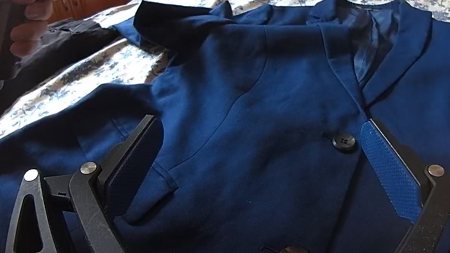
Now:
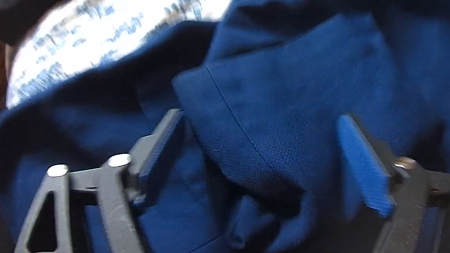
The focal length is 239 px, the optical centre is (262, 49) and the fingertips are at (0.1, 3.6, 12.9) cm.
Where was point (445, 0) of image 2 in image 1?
[315, 38]
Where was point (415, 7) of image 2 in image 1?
[283, 53]
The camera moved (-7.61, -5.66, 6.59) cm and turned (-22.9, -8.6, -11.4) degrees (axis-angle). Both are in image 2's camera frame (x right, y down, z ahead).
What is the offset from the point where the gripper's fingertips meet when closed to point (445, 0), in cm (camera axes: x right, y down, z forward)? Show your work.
Match in image 1: (315, 38)
Lens distortion: too large to triangulate
Estimated depth ≈ 19.9 cm
Right of the camera ≈ 19.9 cm
Down from the camera ≈ -5.3 cm
Offset = (right, down, depth) - fingertips = (19.9, -5.3, 19.9) - (0.1, 3.6, 12.9) = (19.8, -8.9, 7.0) cm
Between the fingers? no
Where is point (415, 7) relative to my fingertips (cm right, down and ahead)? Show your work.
Match in image 1: (283, 53)
Lens distortion: too large to triangulate
Estimated depth ≈ 20.2 cm
Right of the camera ≈ 15.4 cm
Down from the camera ≈ -4.2 cm
Offset = (right, down, depth) - fingertips = (15.4, -4.2, 20.2) - (0.1, 3.6, 12.9) = (15.3, -7.8, 7.3) cm
Between the fingers? no
